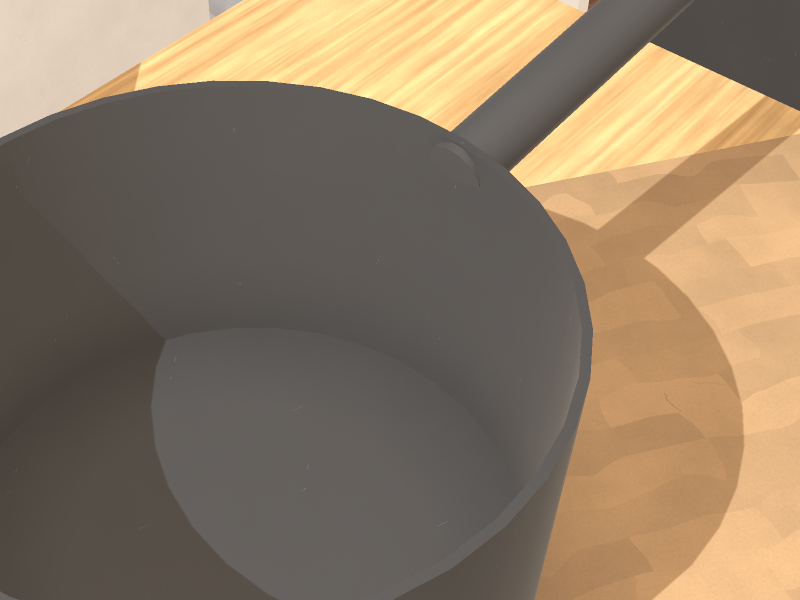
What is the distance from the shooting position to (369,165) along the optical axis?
1.418ft

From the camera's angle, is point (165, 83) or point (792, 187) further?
point (165, 83)

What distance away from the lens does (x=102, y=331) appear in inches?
18.63

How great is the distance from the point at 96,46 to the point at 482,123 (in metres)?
0.469

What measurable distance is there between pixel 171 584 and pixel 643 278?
0.225 meters

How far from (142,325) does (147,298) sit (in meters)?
0.013

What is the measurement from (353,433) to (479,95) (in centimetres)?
20.8

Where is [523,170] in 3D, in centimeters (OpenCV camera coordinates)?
(5.4, -5.6, 57.2)

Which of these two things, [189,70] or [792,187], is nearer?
[792,187]

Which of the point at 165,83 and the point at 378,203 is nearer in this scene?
the point at 378,203

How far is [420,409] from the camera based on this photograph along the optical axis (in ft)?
1.552

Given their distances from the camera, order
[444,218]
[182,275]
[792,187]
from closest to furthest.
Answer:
[444,218] → [182,275] → [792,187]

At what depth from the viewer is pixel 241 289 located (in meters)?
0.483

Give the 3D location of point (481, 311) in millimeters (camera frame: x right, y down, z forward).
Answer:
(27, 4, 436)

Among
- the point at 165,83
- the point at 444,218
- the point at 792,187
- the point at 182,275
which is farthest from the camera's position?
the point at 165,83

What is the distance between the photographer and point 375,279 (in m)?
0.467

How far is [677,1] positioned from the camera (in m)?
0.443

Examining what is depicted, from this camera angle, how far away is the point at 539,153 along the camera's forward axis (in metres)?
0.581

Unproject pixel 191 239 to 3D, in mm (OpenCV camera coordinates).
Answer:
(-73, -21, 462)

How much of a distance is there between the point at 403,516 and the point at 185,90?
15.7 cm

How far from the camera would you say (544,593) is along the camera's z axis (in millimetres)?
427

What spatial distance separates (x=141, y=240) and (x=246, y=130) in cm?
5.7

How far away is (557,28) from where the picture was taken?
647 millimetres
